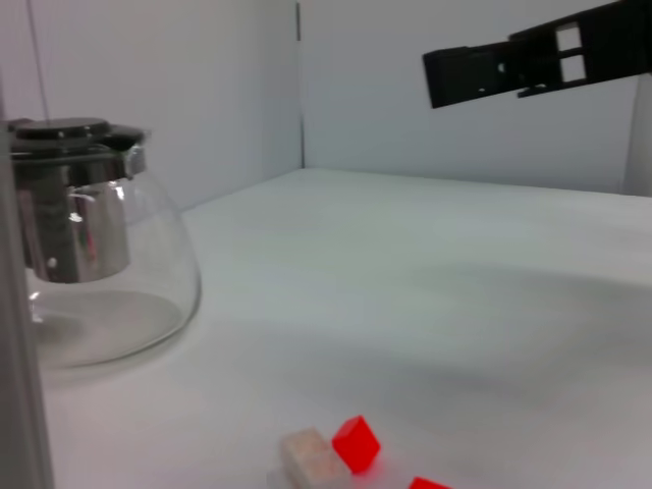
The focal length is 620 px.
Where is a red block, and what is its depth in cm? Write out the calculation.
Location: (357, 443)
Opposite edges: (342, 426), (371, 461)
Apparent size = √((371 - 342)² + (461 - 426)²) = 45 px
Physical size ≈ 1.8 cm
Distance from the camera = focal length · physical size / apparent size = 620 · 1.8 / 45 = 24.8 cm
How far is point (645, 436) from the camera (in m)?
0.269
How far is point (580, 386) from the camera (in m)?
0.308
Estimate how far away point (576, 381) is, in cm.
31.3
